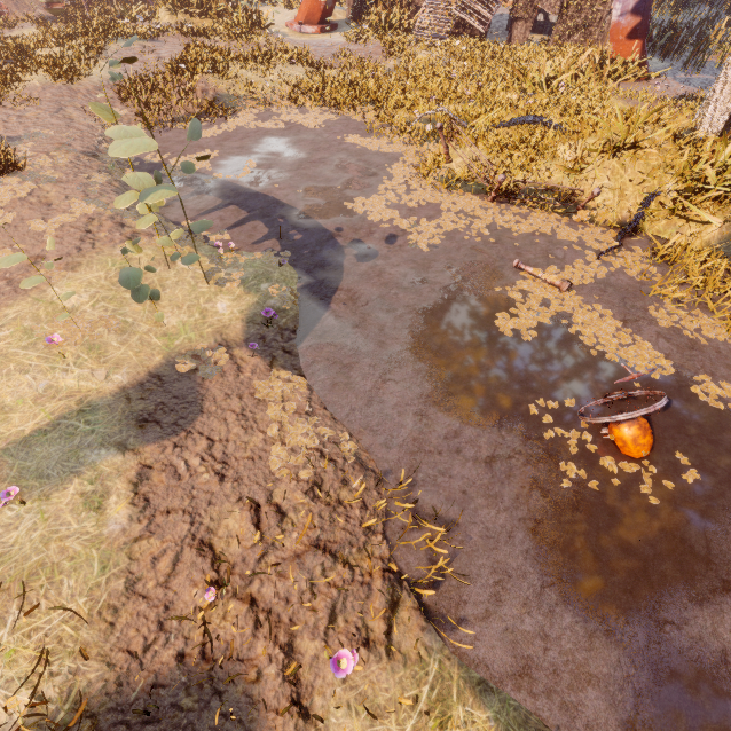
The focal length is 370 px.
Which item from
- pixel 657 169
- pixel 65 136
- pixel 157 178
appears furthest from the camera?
pixel 65 136

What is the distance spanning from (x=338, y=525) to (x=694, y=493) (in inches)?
175

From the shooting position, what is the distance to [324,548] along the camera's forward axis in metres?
3.81

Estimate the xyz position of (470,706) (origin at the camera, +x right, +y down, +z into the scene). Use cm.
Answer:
(90, 293, 316)

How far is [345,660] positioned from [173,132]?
13.6 m

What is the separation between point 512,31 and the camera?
17.6 metres

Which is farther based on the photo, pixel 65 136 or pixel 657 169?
pixel 65 136

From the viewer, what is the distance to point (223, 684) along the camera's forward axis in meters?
3.20

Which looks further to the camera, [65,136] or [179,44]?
[179,44]

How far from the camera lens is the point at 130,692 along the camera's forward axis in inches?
120

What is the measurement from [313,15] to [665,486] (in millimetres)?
24658

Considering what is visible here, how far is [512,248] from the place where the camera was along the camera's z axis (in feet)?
25.8

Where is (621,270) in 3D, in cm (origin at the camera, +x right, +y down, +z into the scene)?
(523, -193, 749)

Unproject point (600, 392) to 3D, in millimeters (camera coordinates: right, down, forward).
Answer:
(3533, 405, 5505)

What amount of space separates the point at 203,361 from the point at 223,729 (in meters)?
4.05

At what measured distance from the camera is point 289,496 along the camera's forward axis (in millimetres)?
4160

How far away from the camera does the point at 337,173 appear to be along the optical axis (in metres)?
9.75

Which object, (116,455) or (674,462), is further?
(674,462)

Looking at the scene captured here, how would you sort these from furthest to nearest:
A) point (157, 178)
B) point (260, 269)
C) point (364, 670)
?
point (260, 269) → point (157, 178) → point (364, 670)

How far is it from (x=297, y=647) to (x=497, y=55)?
20881 mm

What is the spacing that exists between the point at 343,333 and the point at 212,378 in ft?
6.93

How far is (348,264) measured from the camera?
286 inches

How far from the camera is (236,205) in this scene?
8.49 metres
